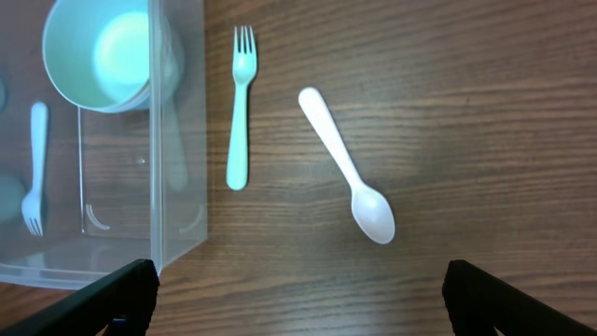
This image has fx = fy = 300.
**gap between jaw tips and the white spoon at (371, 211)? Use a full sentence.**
Distance from the claw tips to the white spoon at (371, 211) is estimated at 7.5in.

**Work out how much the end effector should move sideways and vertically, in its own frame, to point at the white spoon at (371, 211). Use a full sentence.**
To center the white spoon at (371, 211) on the tool axis, the gripper moves 2.6in right and 3.1in down.

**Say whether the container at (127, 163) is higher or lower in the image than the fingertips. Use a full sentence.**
The container at (127, 163) is higher in the image.

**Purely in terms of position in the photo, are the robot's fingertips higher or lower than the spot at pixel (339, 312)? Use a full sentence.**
In the photo, the robot's fingertips appear higher than the spot at pixel (339, 312).

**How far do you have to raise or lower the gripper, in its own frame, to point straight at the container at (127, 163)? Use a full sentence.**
For the arm to point straight at the container at (127, 163), its up/down shift in gripper coordinates is 2.6in down.

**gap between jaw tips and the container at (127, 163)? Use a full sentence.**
Distance from the claw tips to the container at (127, 163) is estimated at 12.2in.

